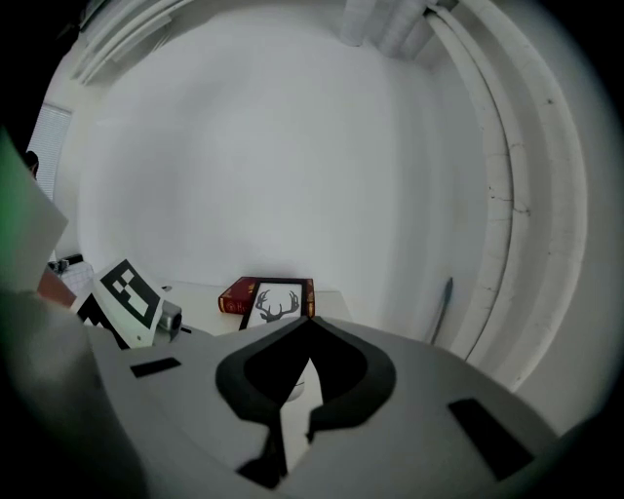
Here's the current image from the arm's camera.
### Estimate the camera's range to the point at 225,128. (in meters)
Roughly 0.426 m.

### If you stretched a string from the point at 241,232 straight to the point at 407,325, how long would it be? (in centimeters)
Roughly 83.6 cm.

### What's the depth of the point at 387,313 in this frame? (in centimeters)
Roughly 57.5 cm.

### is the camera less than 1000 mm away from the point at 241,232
Yes.

